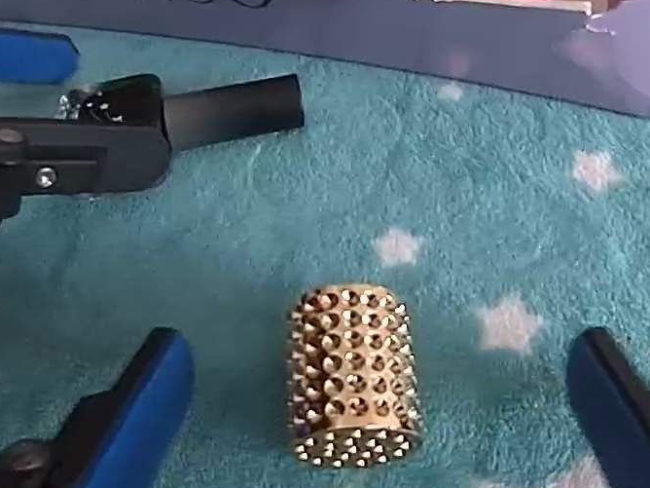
Prompt: Does the gold studded cylinder fit in 6 cm of space side to side?
Response: Yes

Prompt: Please report the distance between the lens and the gold studded cylinder. (Unit: centimeters) Roughly is fine.
Response: 11 cm

